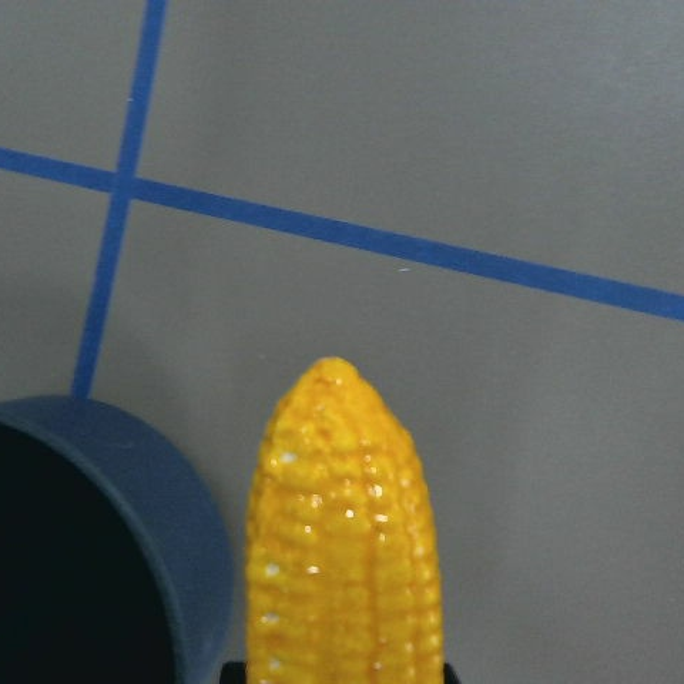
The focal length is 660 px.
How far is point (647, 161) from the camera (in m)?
0.263
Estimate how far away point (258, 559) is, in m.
0.178
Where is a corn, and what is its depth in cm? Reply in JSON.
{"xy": [341, 563], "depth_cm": 16.8}
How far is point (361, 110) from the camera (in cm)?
28.5
